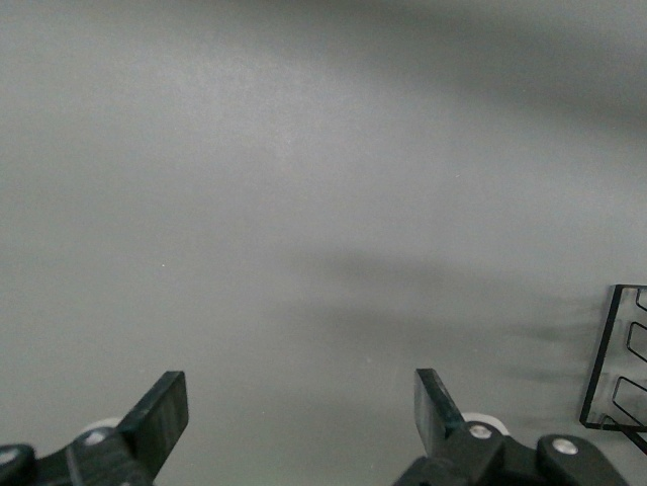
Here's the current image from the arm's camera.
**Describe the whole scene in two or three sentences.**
A mostly bare, smooth grey surface fills the view, with soft shadows across it. Two black gripper fingers with silver screws reach in from the bottom edge. At the right edge, part of a black wire-frame object is visible.

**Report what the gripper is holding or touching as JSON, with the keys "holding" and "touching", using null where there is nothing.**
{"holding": null, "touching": null}

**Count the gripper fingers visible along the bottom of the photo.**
Two fingers

**How far is the point at (x=427, y=241) from me, looking through this camera? Roughly is fine. Answer in a sentence.**
The distance from the camera to the point at (x=427, y=241) comes out to 54 centimeters.

**How far is the holder at (x=612, y=354) from me, looking through this camera? Roughly is fine. Answer in a sentence.**
From the lens, the holder at (x=612, y=354) is about 57 centimeters away.

